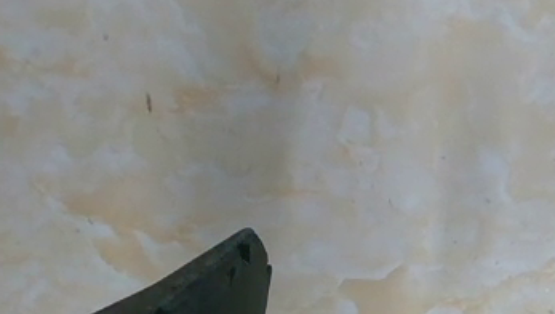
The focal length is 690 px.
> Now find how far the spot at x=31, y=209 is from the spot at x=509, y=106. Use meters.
0.212 meters
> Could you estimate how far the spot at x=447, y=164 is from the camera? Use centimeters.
30.7 centimeters
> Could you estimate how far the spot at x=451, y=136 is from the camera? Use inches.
12.1 inches
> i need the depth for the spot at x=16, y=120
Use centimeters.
32.3 centimeters
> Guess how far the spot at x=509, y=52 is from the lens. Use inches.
12.1 inches
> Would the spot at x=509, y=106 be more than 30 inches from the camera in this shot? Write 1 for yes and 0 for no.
0
